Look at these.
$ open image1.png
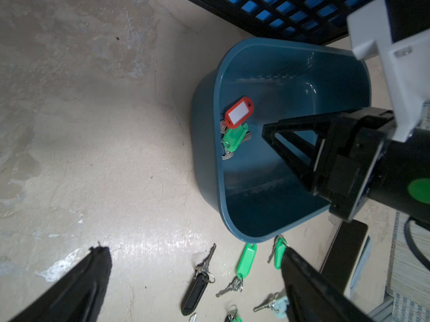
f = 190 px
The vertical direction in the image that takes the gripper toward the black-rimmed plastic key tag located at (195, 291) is down.
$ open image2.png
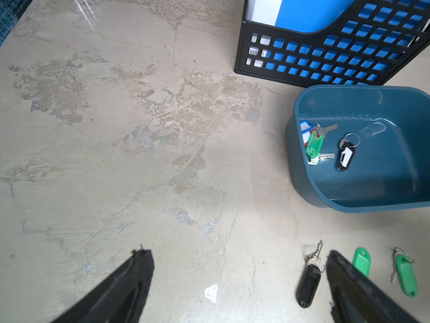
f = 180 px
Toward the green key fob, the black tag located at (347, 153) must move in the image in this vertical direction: down.
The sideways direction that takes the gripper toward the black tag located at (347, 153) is right.
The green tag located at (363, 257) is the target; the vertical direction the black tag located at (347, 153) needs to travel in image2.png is down.
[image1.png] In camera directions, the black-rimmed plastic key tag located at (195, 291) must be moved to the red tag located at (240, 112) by 5.1 cm right, 19.5 cm up and 0.1 cm back.
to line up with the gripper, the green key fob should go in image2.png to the left.
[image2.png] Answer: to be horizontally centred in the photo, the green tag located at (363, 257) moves left.
